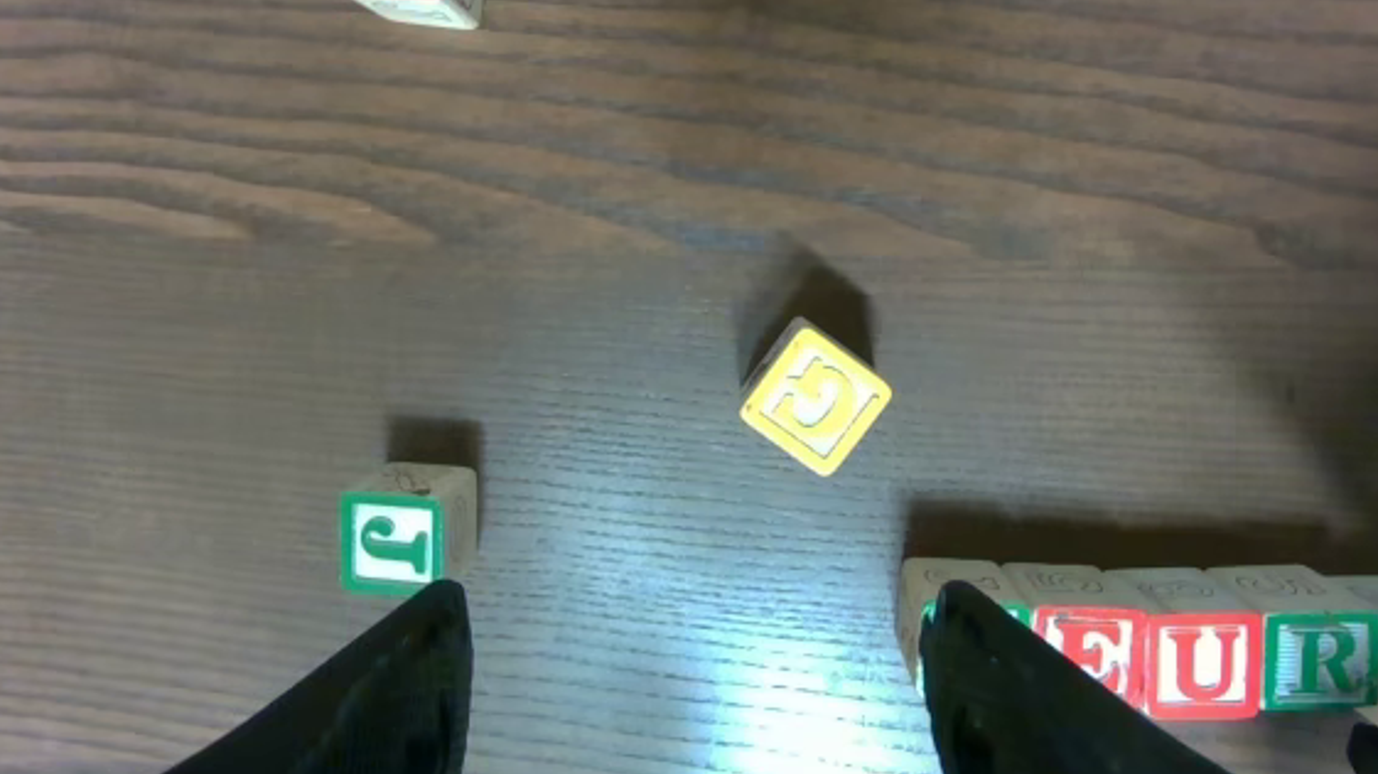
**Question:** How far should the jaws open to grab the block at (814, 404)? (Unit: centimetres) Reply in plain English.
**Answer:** For the block at (814, 404), the width is 3.3 cm.

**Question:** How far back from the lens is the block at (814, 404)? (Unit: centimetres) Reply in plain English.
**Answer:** The distance between the lens and the block at (814, 404) is 21.2 cm.

